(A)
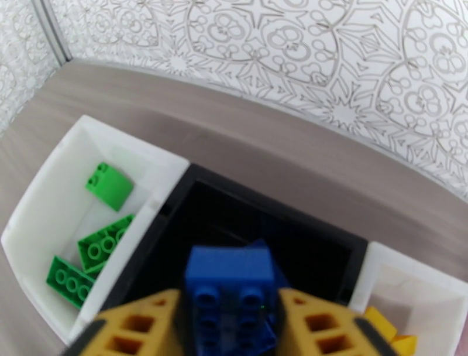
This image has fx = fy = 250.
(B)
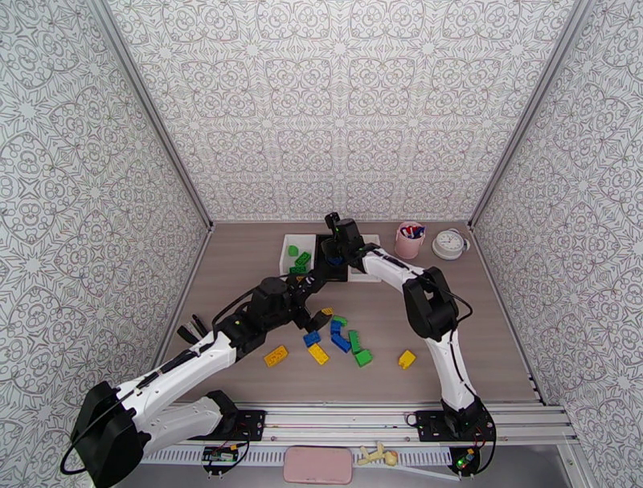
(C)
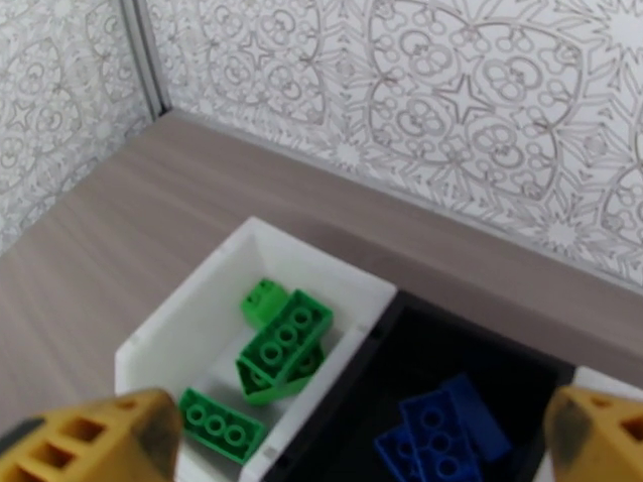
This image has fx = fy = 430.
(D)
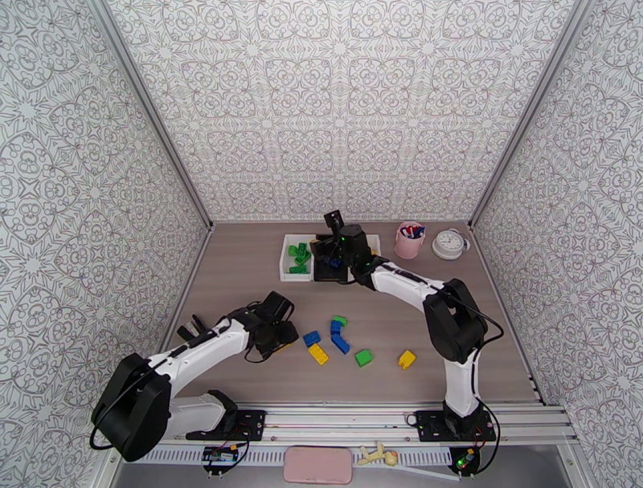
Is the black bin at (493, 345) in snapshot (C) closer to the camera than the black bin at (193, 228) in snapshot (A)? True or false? false
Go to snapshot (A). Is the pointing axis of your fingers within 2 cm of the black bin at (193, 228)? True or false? false
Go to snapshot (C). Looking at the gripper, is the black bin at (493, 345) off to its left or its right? right
